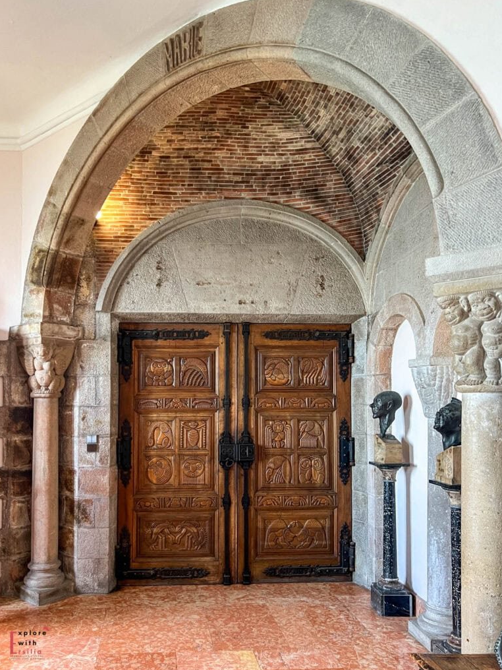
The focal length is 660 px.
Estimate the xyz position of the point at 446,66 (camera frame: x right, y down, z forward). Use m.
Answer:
(0.78, -1.07, 2.62)

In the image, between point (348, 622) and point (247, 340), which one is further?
point (247, 340)

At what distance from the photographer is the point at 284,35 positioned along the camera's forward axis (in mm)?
3185

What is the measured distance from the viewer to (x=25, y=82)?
413cm

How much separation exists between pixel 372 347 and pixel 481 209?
244 cm

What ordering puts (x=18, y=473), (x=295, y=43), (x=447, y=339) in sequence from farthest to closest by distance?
(x=18, y=473) > (x=447, y=339) > (x=295, y=43)

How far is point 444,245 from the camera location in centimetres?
266

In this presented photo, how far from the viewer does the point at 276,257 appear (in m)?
5.06

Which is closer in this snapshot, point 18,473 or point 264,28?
point 264,28

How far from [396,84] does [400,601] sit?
3.22 m

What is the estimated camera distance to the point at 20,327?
4.73 metres

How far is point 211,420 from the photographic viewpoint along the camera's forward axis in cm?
518

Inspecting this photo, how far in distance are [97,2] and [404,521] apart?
3.69m

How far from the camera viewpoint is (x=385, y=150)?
437 cm

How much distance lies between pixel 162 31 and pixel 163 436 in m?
2.92

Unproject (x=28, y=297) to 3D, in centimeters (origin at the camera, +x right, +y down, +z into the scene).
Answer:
(-160, -27, 473)

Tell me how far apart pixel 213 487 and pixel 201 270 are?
5.56ft

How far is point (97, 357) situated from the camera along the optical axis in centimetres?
498

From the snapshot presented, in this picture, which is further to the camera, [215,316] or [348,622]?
[215,316]

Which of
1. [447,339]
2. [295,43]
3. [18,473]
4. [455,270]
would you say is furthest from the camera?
[18,473]

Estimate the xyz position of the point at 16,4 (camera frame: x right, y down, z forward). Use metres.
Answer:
(-1.16, -1.63, 3.26)

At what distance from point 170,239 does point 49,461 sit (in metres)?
1.87

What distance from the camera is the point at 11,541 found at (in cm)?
478
